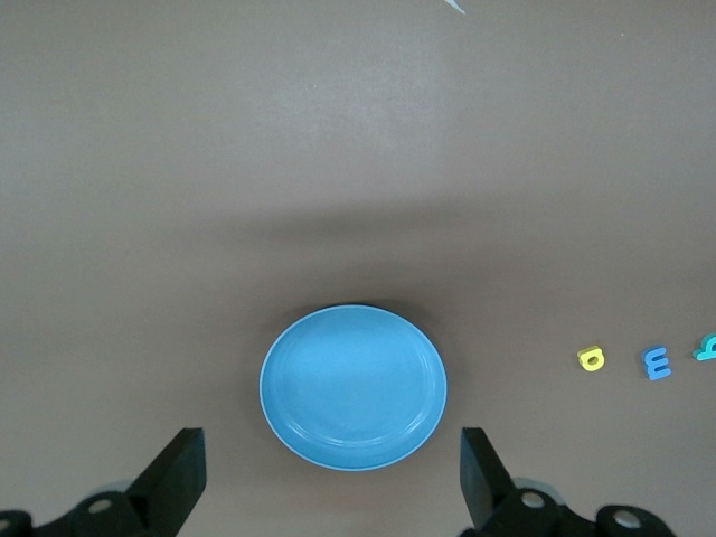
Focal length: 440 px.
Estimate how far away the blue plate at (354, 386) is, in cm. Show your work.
True size ≈ 19.7 cm
Opposite edges: (260, 387), (445, 387)
Apparent size = 445 - 260 = 185 px
Depth = focal length · true size / apparent size = 440 · 19.7 / 185 = 46.9 cm
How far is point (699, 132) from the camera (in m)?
0.412
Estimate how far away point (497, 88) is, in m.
0.403
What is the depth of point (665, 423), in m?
0.498
